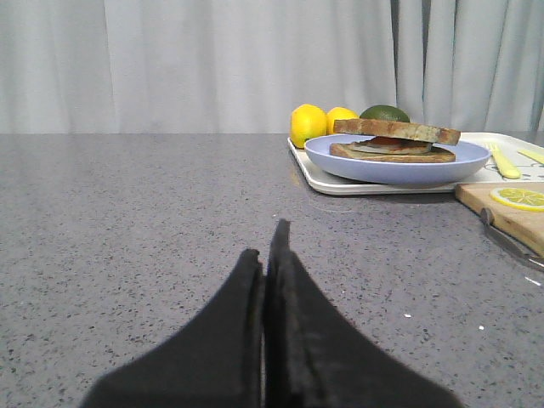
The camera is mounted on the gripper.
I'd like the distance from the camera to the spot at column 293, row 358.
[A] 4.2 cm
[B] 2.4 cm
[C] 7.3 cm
[C] 7.3 cm
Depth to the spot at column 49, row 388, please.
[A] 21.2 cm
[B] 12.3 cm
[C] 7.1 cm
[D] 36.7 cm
[A] 21.2 cm
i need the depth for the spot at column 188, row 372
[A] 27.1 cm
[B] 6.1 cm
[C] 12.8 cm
[B] 6.1 cm
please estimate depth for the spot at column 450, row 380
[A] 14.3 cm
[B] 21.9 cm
[B] 21.9 cm
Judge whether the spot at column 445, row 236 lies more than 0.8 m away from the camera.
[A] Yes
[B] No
[B] No
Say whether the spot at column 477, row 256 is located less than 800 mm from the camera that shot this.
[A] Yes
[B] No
[A] Yes
